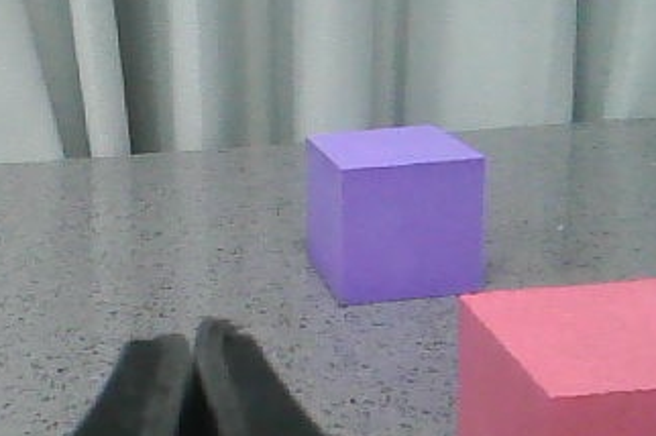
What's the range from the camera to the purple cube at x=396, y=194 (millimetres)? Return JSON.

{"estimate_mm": 406}

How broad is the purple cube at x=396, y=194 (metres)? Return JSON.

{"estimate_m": 0.078}

